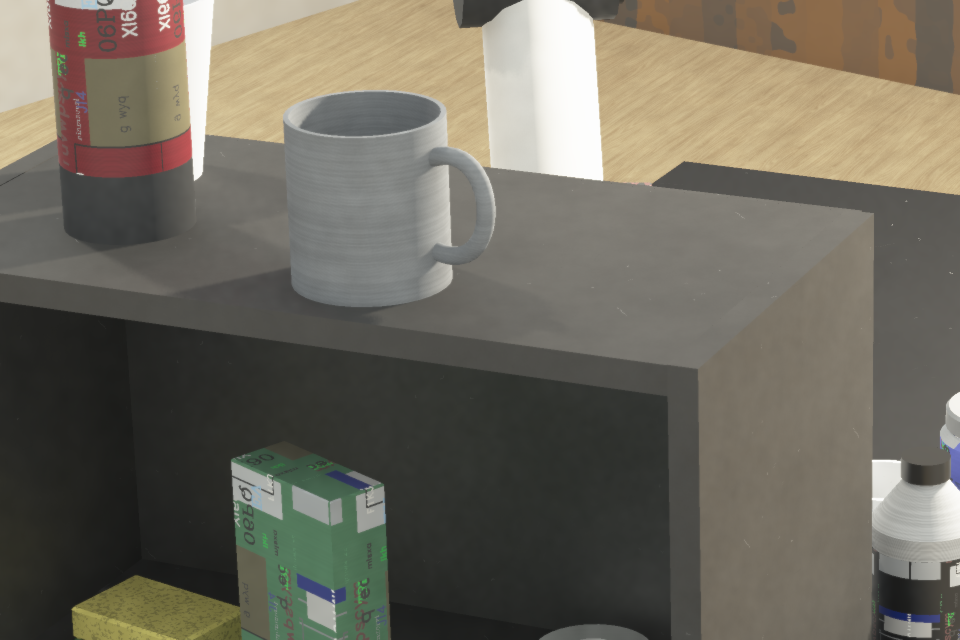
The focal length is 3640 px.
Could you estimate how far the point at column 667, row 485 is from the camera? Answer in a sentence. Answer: The depth is 2.18 m.
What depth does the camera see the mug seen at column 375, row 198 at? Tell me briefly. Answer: 1.92 m or so.
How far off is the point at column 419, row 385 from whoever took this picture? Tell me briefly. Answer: Around 2.23 m.
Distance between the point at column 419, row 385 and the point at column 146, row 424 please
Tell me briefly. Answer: roughly 0.21 m
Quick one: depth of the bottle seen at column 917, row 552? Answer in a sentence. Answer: Its depth is about 2.17 m.
